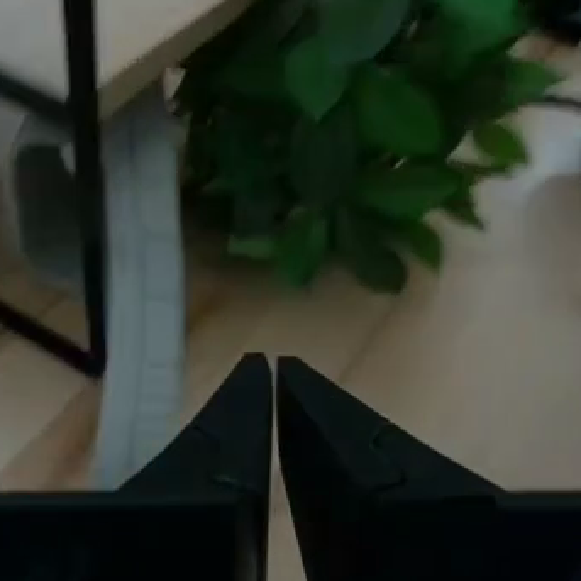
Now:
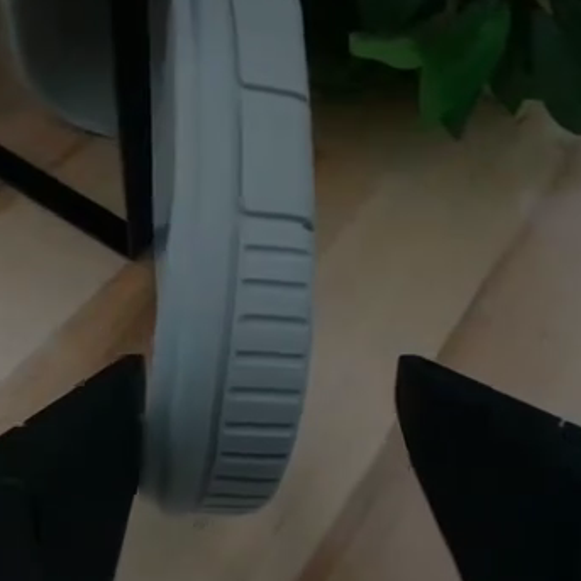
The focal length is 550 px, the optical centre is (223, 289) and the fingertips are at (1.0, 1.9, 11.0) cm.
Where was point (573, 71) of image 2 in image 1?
[364, 257]
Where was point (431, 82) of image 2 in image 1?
[283, 261]
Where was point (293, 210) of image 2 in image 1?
[171, 363]
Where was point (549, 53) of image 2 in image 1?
[351, 245]
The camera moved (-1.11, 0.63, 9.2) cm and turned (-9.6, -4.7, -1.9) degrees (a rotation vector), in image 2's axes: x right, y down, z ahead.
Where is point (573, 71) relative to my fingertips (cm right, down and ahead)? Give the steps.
Same point in image 1: (364, 257)
Lens distortion: small
Corrected for the turn = (364, 257) rotated by (9.6, 4.7, 1.9) degrees = (420, 166)
Disparity in x = 420 - 573 = -153 px
Pixels from centre = 420 - 223 = 197 px
Depth = (focal length × move right - pixels from centre × move ahead) / disparity = (550 × (-1.11) - 197 × 9.2) / (-153) = (-610.5 - 1812.4) / (-153) = -2422.9 / (-153) = 15.8 cm
Right of the camera ≈ 10.2 cm
Down from the camera ≈ -6.4 cm
Offset = (right, down, depth) - fingertips = (10.2, -6.4, 15.8) - (1.0, 1.9, 11.0) = (9.2, -8.3, 4.8) cm
If I closed now, would that point be between the fingertips? no
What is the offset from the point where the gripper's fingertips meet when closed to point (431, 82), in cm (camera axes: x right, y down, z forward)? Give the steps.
Same point in image 1: (283, 261)
Lens distortion: small
Corrected for the turn = (283, 261) rotated by (9.6, 4.7, 1.9) degrees = (334, 169)
Disparity in x = 334 - 431 = -97 px
Pixels from centre = 334 - 223 = 111 px
Depth = (focal length × move right - pixels from centre × move ahead) / disparity = (550 × (-1.11) - 111 × 9.2) / (-97) = (-610.5 - 1021.2) / (-97) = -1631.7 / (-97) = 16.8 cm
Right of the camera = (x - centre x) × depth / focal length = (431 - 223) × 16.8 / 550 = 6.4 cm
Down from the camera = (y - centre y) × depth / focal length = (82 - 289) × 16.8 / 550 = -6.3 cm
Offset = (right, down, depth) - fingertips = (6.4, -6.3, 16.8) - (1.0, 1.9, 11.0) = (5.4, -8.2, 5.8) cm
If I closed now, would that point be between the fingertips? no
